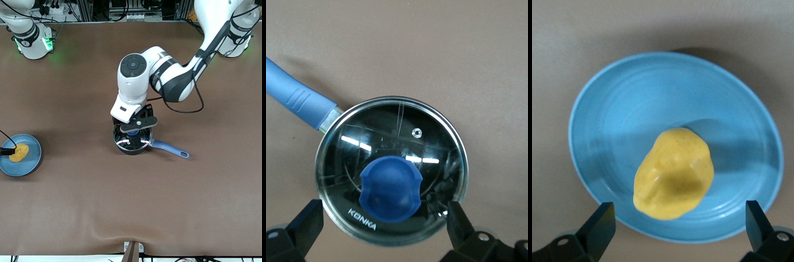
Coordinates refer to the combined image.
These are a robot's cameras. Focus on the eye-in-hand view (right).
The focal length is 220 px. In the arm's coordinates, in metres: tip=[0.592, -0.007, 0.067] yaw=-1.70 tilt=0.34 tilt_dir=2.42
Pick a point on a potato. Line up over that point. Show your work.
Potato: pixel (674, 181)
Going straight down, the gripper lands at: (688, 182)
Gap right in the image ≈ -0.011 m
Gap up in the image ≈ 0.003 m
Image right, in the arm's axes = (cos(yaw), sin(yaw)) = (cos(-1.70), sin(-1.70)) = (-0.129, -0.992)
Image up, in the arm's axes = (-sin(yaw), cos(yaw)) = (0.992, -0.129)
Move = gap right × image right + gap up × image up = -0.011 × (-0.129, -0.992) + 0.003 × (0.992, -0.129) = (0.004, 0.011) m
Target = tip + move = (0.592, -0.007) + (0.004, 0.011) = (0.596, 0.004) m
Length of the move = √(0.004² + 0.011²) = 0.012 m
Lined up before moving (within 0.02 m)? 0.012 < 0.02, so yes
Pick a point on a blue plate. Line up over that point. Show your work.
Blue plate: pixel (613, 118)
Going straight down, the gripper lands at: (688, 182)
Gap right in the image ≈ -0.081 m
Gap up in the image ≈ 0.041 m
Image right, in the arm's axes = (cos(yaw), sin(yaw)) = (cos(-1.70), sin(-1.70)) = (-0.129, -0.992)
Image up, in the arm's axes = (-sin(yaw), cos(yaw)) = (0.992, -0.129)
Move = gap right × image right + gap up × image up = -0.081 × (-0.129, -0.992) + 0.041 × (0.992, -0.129) = (0.051, 0.075) m
Target = tip + move = (0.592, -0.007) + (0.051, 0.075) = (0.643, 0.068) m
Length of the move = √(0.051² + 0.075²) = 0.091 m
Lined up before moving (within 0.02 m)? 0.091 ≥ 0.02, so no
